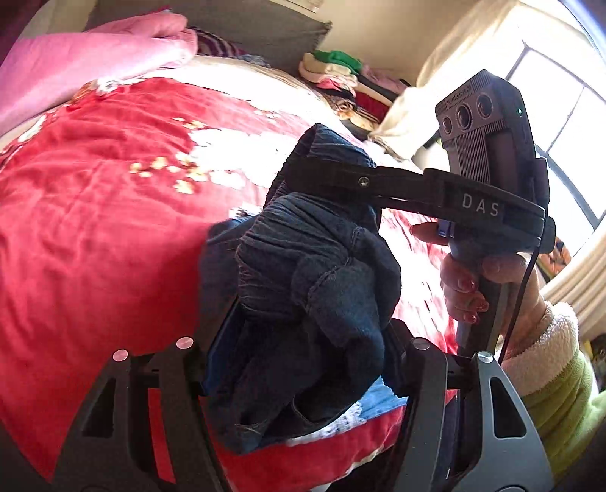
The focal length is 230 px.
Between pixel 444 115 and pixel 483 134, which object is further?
pixel 444 115

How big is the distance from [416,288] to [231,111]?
0.521 metres

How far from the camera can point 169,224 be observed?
0.666 feet

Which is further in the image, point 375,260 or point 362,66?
point 362,66

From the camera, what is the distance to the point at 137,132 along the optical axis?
241 mm

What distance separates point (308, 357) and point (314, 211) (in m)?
0.059

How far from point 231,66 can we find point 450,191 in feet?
4.466

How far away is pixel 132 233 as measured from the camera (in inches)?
6.90

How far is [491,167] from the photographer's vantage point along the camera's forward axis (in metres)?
0.103

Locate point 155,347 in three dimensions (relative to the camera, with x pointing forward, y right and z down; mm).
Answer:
(130, -105, 75)

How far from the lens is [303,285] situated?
0.083 metres

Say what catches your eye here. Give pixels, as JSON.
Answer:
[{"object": "window", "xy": [561, 125]}, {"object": "red floral bedspread", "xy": [95, 212]}]

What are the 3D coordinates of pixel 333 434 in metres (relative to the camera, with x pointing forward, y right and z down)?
(0.126, 0.022, 0.140)

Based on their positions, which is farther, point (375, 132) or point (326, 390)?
point (375, 132)

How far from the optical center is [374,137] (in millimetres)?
1609

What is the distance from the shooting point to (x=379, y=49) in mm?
1542

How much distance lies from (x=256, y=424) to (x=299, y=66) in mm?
2233

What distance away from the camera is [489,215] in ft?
0.228
